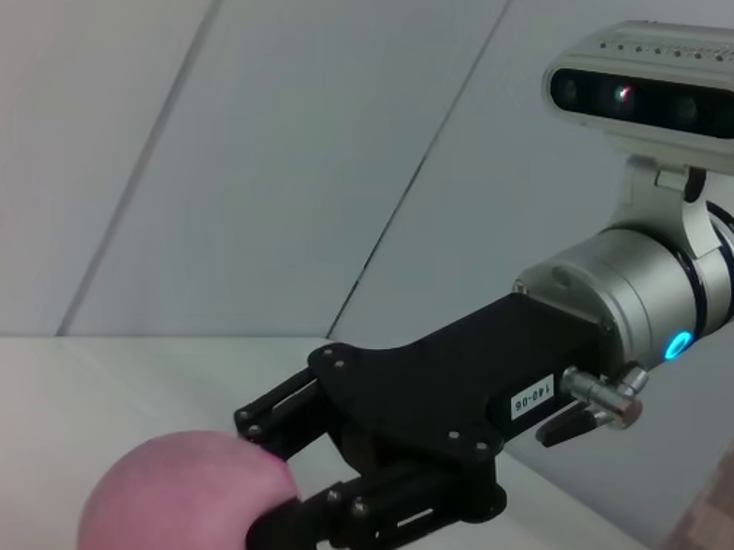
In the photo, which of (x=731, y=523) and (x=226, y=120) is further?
(x=731, y=523)

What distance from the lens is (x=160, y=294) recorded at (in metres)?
0.645

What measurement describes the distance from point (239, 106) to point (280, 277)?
203 millimetres

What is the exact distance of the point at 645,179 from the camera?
0.992 ft

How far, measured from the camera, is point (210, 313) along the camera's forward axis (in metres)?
0.712

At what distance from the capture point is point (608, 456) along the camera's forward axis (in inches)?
32.07

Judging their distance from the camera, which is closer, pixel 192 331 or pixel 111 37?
pixel 111 37

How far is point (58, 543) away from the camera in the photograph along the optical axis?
0.379 meters

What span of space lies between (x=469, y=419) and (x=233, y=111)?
0.397m

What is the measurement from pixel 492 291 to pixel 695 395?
19.8 cm

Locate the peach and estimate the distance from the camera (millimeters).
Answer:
(176, 531), 226 millimeters

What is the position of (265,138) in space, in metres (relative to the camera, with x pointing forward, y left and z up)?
(0.646, 0.074, 0.100)

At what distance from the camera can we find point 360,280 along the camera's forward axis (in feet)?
2.967

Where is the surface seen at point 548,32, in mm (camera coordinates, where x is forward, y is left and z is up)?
(821, -164, 221)

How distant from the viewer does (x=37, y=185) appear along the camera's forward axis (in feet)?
1.641

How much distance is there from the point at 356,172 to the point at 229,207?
158 millimetres

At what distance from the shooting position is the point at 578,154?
81.3cm

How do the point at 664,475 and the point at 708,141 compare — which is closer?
the point at 708,141
